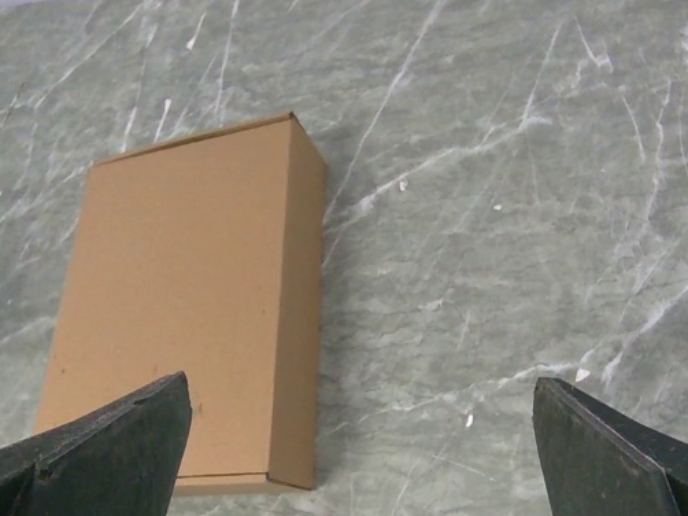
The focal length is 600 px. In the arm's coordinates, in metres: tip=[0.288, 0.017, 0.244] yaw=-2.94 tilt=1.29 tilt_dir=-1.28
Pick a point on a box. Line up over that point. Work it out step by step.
Box: at (193, 269)
Where the gripper would land: (496, 495)
Gap right in the image ≈ -0.187 m
Gap up in the image ≈ 0.147 m
Image right, in the arm's axes = (cos(yaw), sin(yaw)) = (cos(-2.94), sin(-2.94)) = (-0.980, -0.200)
Image up, in the arm's axes = (-sin(yaw), cos(yaw)) = (0.200, -0.980)
Move = gap right × image right + gap up × image up = -0.187 × (-0.980, -0.200) + 0.147 × (0.200, -0.980) = (0.213, -0.107) m
Target = tip + move = (0.288, 0.017) + (0.213, -0.107) = (0.501, -0.090) m
Distance to move = √(0.213² + (-0.107)²) = 0.238 m
Already lined up (within 0.02 m)? 0.238 ≥ 0.02, so no
